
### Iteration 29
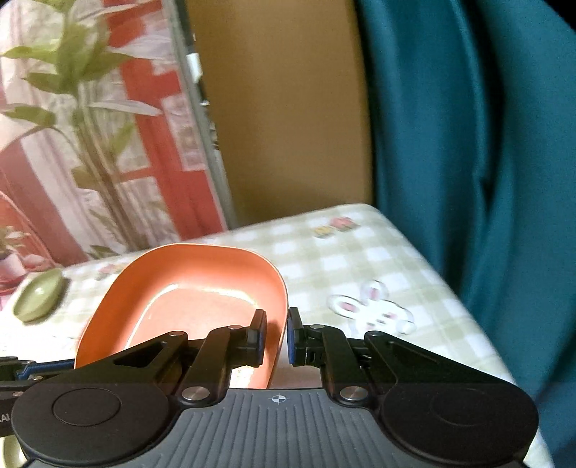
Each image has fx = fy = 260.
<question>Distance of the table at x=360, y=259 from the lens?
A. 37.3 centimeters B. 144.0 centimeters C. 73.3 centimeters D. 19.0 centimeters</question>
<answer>A</answer>
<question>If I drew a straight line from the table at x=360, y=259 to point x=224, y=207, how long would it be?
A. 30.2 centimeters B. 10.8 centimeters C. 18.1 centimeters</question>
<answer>A</answer>
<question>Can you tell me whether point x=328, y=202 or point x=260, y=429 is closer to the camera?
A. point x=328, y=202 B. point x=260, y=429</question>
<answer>B</answer>

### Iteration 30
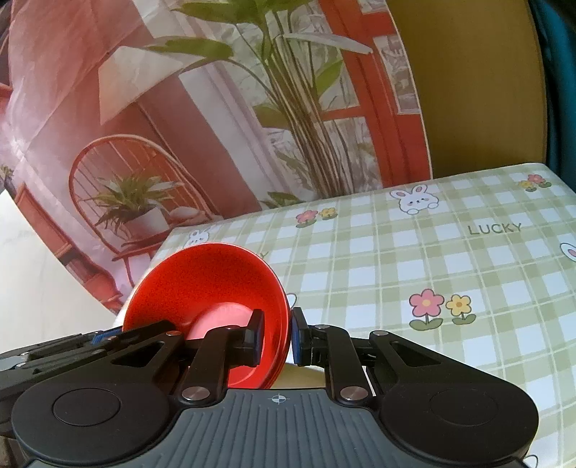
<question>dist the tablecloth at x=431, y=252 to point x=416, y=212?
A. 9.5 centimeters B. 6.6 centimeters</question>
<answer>A</answer>
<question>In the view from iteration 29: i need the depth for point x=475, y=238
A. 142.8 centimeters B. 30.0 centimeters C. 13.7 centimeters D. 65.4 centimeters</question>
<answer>B</answer>
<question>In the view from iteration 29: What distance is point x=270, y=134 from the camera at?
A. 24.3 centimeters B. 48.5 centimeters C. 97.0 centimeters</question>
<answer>B</answer>
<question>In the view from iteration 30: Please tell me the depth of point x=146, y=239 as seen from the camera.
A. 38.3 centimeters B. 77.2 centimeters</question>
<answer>B</answer>
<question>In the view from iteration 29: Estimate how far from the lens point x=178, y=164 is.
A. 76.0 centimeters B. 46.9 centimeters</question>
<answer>B</answer>
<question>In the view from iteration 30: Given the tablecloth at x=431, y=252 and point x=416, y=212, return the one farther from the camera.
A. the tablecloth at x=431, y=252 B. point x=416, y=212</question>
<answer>B</answer>
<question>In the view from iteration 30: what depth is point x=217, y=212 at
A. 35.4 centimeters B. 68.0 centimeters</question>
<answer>B</answer>
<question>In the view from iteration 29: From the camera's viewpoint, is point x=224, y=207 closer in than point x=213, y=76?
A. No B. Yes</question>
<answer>A</answer>
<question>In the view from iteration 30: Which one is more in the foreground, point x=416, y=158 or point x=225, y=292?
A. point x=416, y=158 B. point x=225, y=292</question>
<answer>B</answer>
